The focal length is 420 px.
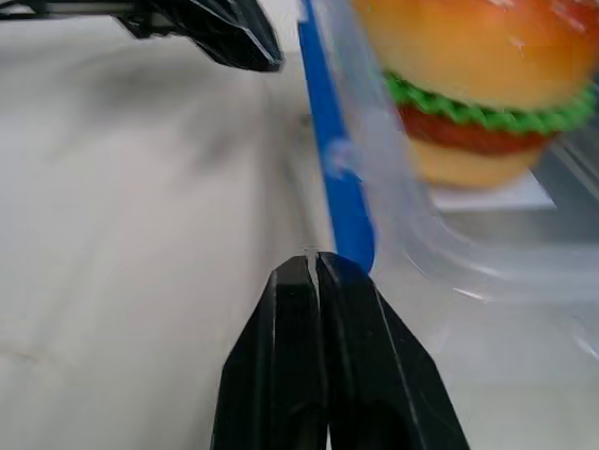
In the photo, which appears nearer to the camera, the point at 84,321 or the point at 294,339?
the point at 294,339

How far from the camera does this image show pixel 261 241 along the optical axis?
0.648 ft

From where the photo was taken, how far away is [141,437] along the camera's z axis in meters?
0.145

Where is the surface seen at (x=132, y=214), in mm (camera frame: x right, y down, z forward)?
(-82, -5, 206)

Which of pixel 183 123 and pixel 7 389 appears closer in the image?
pixel 7 389

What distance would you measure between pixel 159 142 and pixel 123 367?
0.424 ft

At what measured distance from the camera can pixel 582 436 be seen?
15.0cm

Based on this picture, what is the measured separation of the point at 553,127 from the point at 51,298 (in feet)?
0.719

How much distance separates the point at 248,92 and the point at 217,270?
134 millimetres

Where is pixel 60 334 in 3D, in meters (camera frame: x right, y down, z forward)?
(-0.097, 0.044, 0.167)

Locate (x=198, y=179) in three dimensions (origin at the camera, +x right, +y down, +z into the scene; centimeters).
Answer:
(-5.3, -2.4, 22.0)

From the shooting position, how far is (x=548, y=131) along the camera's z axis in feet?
0.561

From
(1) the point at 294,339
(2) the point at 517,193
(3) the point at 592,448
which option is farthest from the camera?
(2) the point at 517,193

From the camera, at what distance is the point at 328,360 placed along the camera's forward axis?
0.065 metres

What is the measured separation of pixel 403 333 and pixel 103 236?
0.170 m

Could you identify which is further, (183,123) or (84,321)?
(183,123)

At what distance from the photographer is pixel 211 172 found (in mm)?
223

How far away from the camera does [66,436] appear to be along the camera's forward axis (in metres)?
0.144

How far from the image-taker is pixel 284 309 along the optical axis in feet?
0.231

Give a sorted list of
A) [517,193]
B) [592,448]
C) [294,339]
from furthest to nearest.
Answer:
[517,193], [592,448], [294,339]

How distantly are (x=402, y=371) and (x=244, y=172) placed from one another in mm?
176

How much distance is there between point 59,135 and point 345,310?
235 mm

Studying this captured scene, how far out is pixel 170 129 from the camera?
9.67 inches
